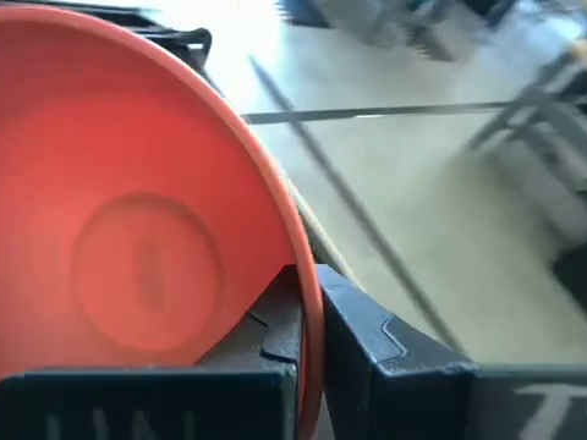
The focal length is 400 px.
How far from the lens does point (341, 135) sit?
7.546ft

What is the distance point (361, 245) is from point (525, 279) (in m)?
1.059

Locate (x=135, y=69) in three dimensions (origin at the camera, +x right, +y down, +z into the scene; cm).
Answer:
(-4.5, -4.3, 11.2)

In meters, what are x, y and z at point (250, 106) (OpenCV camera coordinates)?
(-0.231, -0.597, 2.094)

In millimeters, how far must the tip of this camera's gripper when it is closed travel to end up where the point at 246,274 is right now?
43

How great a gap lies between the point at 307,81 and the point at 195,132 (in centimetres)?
251.1

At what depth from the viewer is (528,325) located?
6.584 feet

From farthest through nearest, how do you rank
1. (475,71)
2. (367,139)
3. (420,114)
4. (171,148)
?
(475,71)
(420,114)
(367,139)
(171,148)

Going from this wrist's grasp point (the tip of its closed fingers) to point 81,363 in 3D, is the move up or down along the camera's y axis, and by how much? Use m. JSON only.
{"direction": "down", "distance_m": 0.037}

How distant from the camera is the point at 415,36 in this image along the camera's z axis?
375.8cm

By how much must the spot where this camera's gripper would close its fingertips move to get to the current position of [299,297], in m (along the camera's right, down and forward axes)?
(-0.005, -0.002, -0.026)

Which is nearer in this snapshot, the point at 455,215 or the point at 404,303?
the point at 404,303

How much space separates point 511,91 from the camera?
3.887 meters

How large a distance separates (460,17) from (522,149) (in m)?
2.351

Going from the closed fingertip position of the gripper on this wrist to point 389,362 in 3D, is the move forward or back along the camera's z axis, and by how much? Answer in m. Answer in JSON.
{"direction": "back", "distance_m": 0.050}

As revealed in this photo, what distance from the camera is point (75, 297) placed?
15.5 centimetres

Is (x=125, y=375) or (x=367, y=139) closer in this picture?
(x=125, y=375)

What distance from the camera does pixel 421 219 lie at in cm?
213.8

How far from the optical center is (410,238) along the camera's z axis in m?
2.009

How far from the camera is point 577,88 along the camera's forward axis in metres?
2.346

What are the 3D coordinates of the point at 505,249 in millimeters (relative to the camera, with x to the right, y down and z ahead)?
(1207, 171, 2301)

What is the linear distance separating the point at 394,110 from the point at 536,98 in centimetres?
82.9

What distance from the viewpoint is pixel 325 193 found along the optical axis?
1.942 metres

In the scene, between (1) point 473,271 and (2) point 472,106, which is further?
(2) point 472,106

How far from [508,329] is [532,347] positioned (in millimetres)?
143

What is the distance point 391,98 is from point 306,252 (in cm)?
294.7

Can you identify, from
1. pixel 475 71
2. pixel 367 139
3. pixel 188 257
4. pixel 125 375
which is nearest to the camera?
pixel 125 375
